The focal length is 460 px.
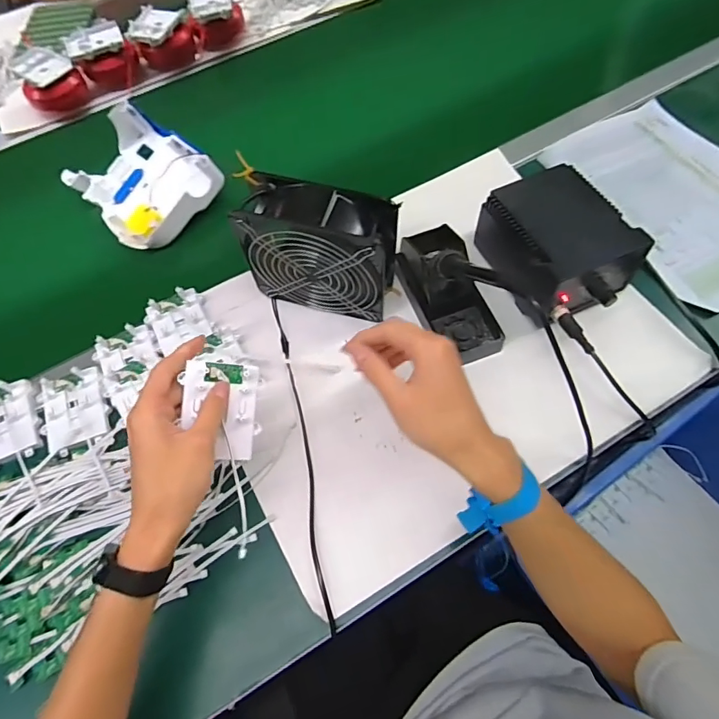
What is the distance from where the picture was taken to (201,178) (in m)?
0.583

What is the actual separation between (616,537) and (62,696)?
29.87 inches

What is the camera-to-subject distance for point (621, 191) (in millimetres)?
577

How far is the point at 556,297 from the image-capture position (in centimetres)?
49.1

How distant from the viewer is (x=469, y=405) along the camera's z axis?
0.350 meters

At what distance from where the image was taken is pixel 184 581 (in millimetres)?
420

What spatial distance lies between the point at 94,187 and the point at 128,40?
0.882 ft

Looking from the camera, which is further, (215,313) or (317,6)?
(317,6)

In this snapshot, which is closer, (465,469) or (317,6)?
(465,469)

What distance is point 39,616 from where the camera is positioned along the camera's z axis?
41.0cm

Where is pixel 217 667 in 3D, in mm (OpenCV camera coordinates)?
(-122, 265, 399)

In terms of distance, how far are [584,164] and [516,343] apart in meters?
0.282

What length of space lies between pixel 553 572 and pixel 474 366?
0.224 m

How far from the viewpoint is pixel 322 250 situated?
0.439 meters

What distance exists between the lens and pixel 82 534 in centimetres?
44.1

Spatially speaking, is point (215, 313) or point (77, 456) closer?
point (77, 456)

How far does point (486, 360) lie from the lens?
519mm

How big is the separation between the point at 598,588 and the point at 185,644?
35.1cm

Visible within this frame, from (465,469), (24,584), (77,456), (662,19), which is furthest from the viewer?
(662,19)

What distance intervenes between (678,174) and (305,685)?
80.8 centimetres

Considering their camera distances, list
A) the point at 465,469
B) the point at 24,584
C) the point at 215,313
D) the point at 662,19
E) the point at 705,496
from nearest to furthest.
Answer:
the point at 465,469 → the point at 24,584 → the point at 215,313 → the point at 705,496 → the point at 662,19

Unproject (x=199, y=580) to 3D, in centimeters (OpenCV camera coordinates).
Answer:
(-14.5, 20.1, 42.2)

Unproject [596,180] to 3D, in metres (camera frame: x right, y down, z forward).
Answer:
(0.298, -0.226, 0.585)
